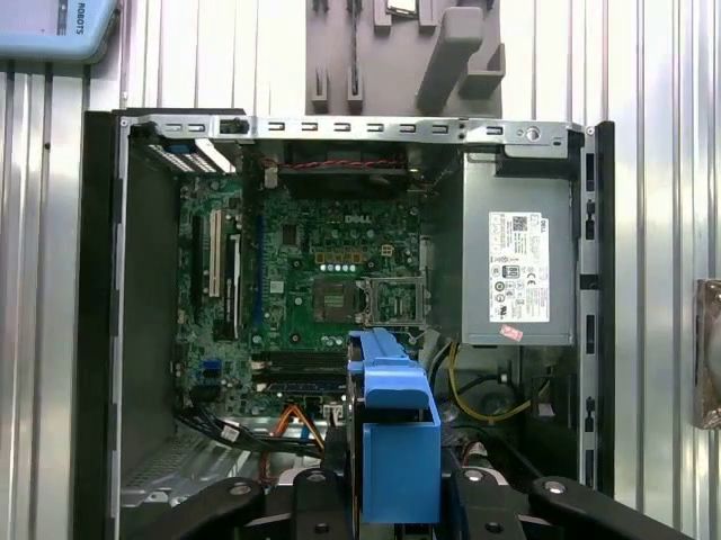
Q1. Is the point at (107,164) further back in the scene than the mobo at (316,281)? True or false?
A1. false

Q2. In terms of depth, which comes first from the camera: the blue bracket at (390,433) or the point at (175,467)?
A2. blue bracket at (390,433)

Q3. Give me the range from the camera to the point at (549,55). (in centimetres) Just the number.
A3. 48.4

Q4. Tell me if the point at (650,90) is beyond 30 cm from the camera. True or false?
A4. true

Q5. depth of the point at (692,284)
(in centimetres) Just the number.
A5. 48.0

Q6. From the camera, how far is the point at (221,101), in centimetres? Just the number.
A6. 47.6

